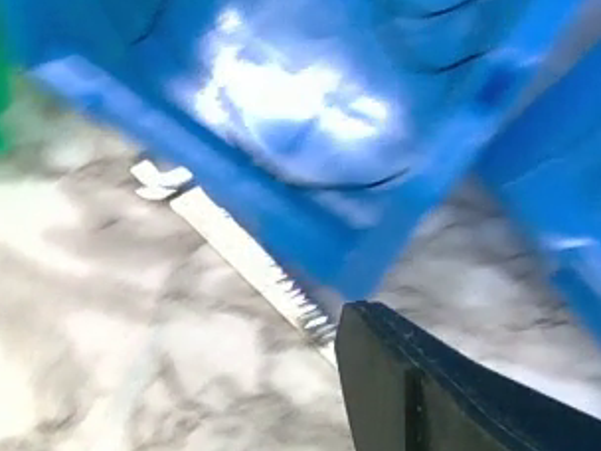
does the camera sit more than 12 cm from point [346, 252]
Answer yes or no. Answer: yes
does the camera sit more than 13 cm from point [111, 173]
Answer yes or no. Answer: yes
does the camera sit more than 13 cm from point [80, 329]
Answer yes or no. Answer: yes
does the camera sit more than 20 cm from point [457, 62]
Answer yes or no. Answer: yes
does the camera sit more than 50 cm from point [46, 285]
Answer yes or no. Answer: no
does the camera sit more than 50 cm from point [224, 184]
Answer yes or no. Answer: no
